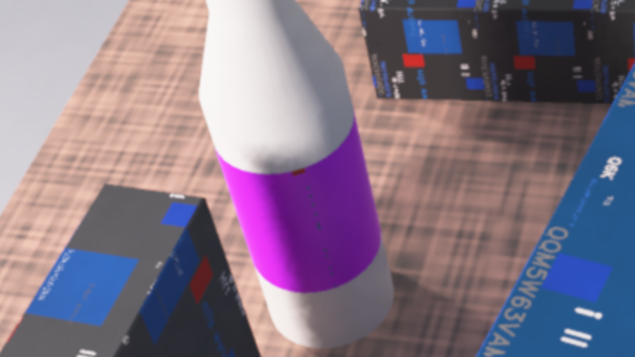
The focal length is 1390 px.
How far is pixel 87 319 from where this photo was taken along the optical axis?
46.9cm

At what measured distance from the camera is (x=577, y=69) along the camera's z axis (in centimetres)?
71.5

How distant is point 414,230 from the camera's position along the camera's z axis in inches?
27.14

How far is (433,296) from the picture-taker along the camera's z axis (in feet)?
2.15

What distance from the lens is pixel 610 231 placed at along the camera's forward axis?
438 mm

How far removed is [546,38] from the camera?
70.5cm

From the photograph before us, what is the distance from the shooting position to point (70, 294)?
0.48 meters
